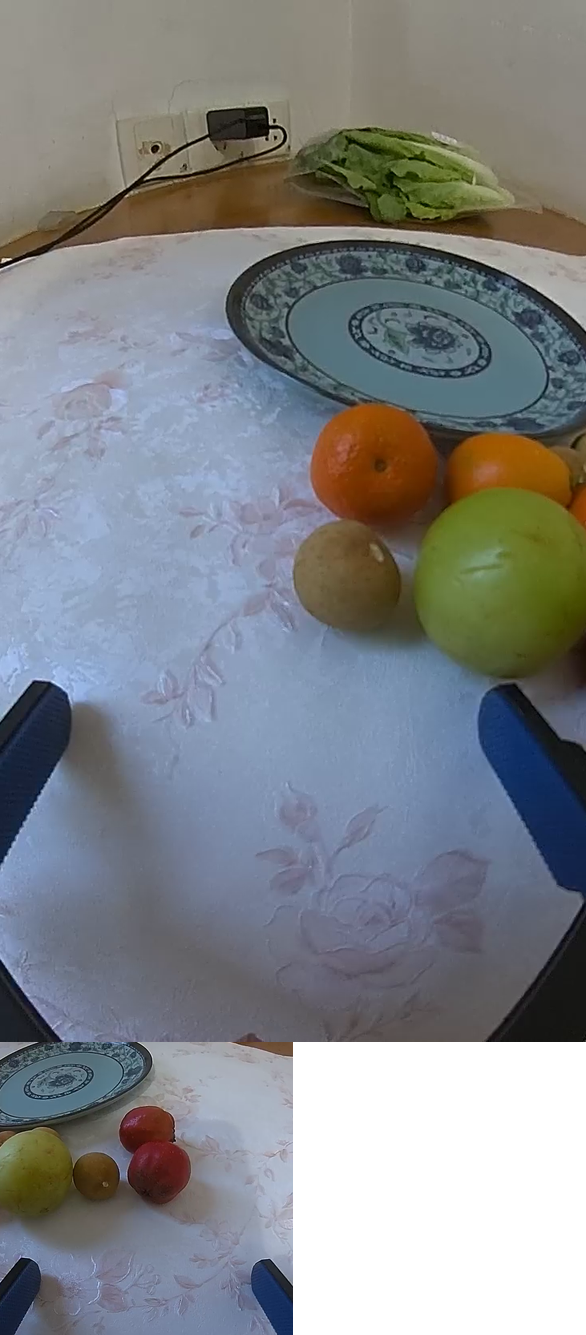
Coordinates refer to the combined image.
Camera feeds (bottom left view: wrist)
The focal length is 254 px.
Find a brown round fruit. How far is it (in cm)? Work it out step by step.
Pixel: (95, 1176)
Edges: (96, 1152), (96, 1200)
Apparent size = 1200 - 1152 = 48 px
Actual size ≈ 2.5 cm
Depth = focal length · actual size / apparent size = 254 · 2.5 / 48 = 13.2 cm
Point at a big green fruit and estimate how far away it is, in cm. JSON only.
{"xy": [31, 1173], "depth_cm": 10.1}
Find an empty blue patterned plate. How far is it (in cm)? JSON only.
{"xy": [60, 1081], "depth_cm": 20.9}
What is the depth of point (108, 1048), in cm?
24.3
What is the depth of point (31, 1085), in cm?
20.9
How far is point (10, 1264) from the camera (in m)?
0.112
